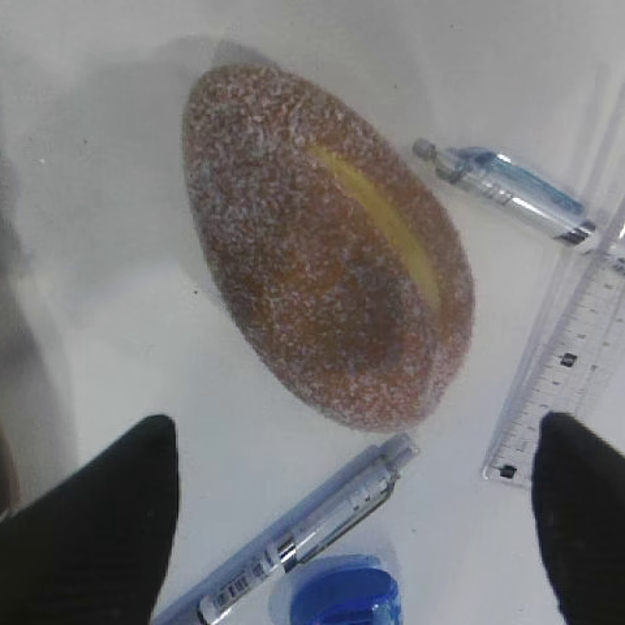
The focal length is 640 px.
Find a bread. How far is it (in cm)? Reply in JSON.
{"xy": [319, 249], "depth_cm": 14.4}
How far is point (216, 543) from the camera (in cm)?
22.5
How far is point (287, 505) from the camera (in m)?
0.23
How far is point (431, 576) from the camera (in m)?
0.25
